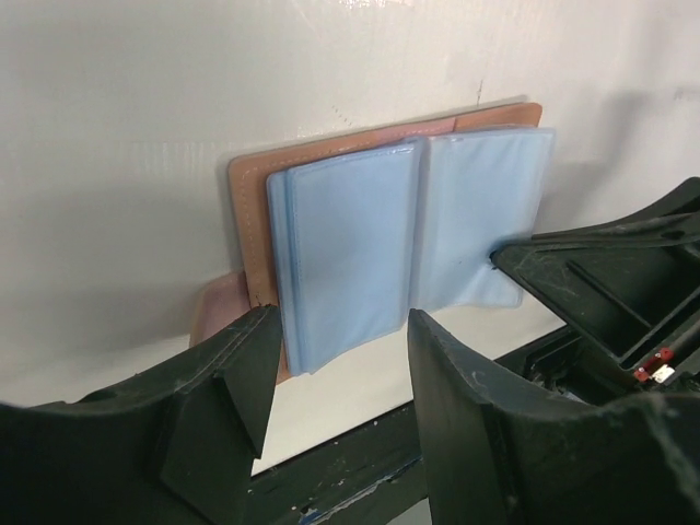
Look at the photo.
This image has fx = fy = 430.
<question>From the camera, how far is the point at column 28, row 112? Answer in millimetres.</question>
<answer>101 millimetres</answer>
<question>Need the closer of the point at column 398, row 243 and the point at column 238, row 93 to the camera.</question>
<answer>the point at column 238, row 93</answer>
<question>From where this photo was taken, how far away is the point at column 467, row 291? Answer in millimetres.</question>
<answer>232 millimetres</answer>
